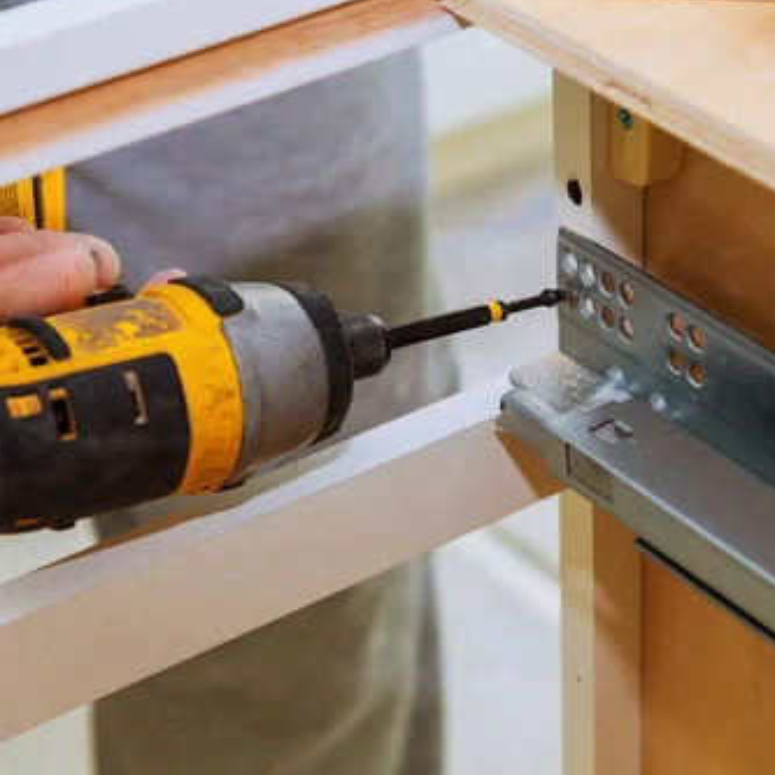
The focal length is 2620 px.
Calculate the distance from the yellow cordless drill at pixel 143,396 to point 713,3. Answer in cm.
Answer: approximately 20.1 centimetres
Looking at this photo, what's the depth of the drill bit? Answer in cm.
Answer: approximately 85.9 centimetres
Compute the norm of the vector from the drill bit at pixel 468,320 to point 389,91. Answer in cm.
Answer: approximately 25.8 centimetres
